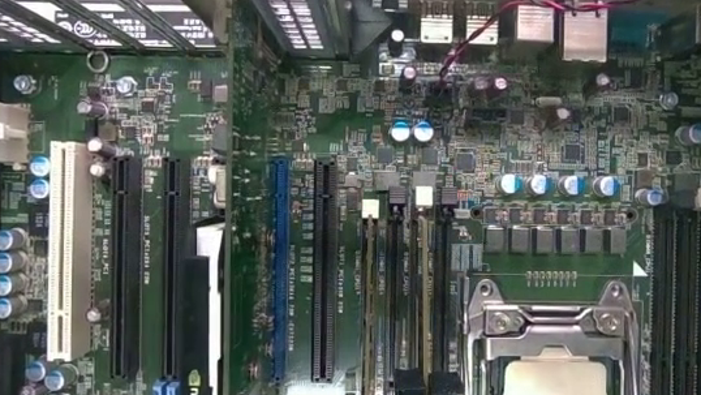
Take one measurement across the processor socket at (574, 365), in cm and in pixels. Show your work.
True span ≈ 7.4 cm
Edges: (463, 363), (639, 367)
Apparent span = √((639 - 463)² + (367 - 363)²) = 176 px
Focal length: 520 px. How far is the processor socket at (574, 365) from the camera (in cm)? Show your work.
Distance from the camera = focal length · true span / apparent span = 520 · 7.4 / 176 = 21.9 cm
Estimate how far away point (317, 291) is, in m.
0.214
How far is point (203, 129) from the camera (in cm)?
21.5
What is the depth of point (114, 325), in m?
0.204
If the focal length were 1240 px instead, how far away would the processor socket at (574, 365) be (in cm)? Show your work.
Distance from the camera = focal length · true span / apparent span = 1240 · 7.4 / 176 = 52.1 cm
